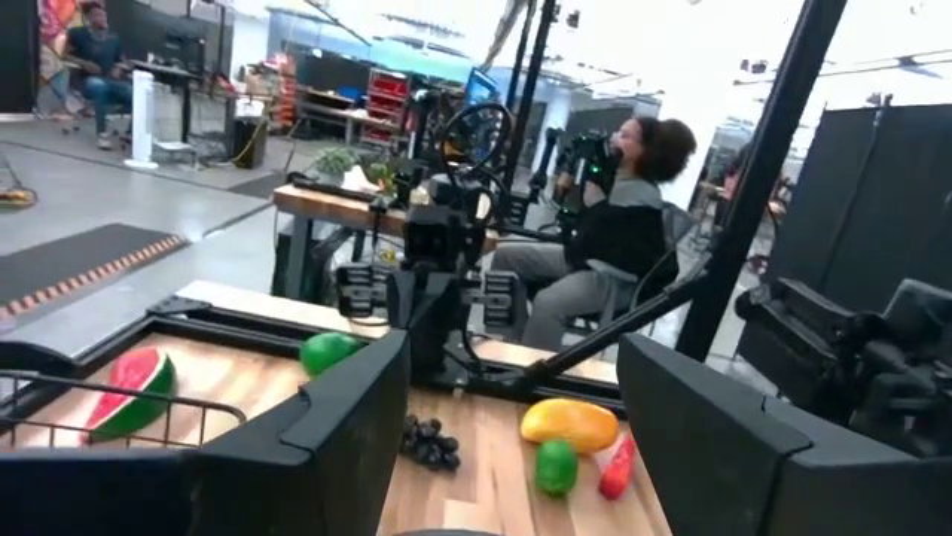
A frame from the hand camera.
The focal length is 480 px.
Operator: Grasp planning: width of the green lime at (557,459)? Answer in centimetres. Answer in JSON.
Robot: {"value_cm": 4.4}
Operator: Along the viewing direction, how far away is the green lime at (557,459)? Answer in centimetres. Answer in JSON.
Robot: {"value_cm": 52.4}
